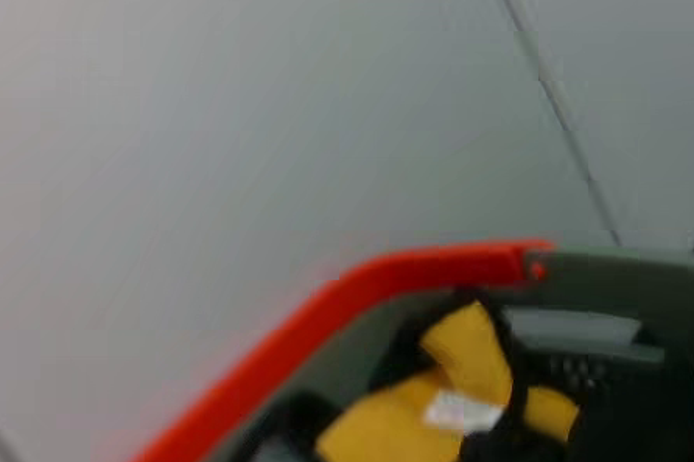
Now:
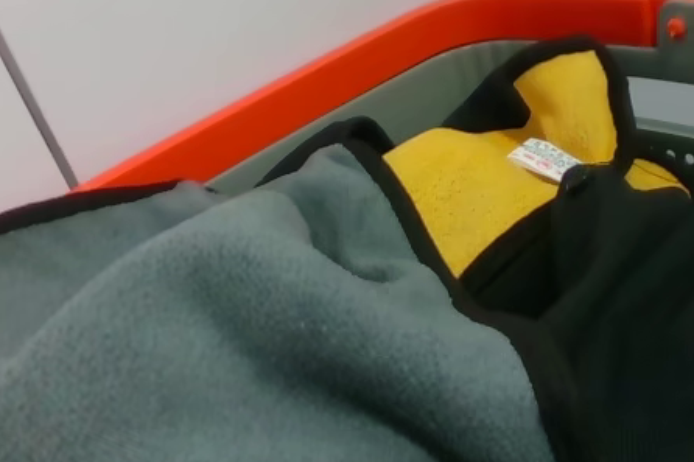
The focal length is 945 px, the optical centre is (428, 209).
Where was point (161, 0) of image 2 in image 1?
[112, 347]
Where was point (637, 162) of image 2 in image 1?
[532, 392]
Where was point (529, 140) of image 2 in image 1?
[439, 395]
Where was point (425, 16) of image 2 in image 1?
[338, 286]
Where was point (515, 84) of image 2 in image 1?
[420, 343]
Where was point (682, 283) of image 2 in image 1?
out of view
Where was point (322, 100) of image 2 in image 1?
[264, 382]
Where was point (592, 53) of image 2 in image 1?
[476, 304]
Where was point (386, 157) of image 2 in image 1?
[321, 442]
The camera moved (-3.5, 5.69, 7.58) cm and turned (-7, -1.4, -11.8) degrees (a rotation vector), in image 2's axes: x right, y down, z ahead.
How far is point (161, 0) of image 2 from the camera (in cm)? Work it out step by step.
In image 1: (112, 347)
Lens distortion: small
Corrected for the turn = (112, 347) rotated by (7, 1.4, 11.8) degrees = (130, 167)
Shift in y = 167 - 0 = 167 px
Pixels from centre = 167 - 209 = -42 px
Depth = (focal length × move down - pixels from centre × move ahead) / shift = (945 × 5.69 - (-42) × 7.58) / 167 = (5377.05 - (-318.36)) / 167 = 5695.41 / 167 = 34.1 cm
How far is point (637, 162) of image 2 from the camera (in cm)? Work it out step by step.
In image 1: (532, 392)
Lens distortion: small
Corrected for the turn = (532, 392) rotated by (7, 1.4, 11.8) degrees = (526, 295)
Shift in y = 295 - 162 = 133 px
Pixels from centre = 295 - 209 = 86 px
Depth = (focal length × move down - pixels from centre × move ahead) / shift = (945 × 5.69 - 86 × 7.58) / 133 = (5377.05 - 651.88) / 133 = 4725.17 / 133 = 35.5 cm
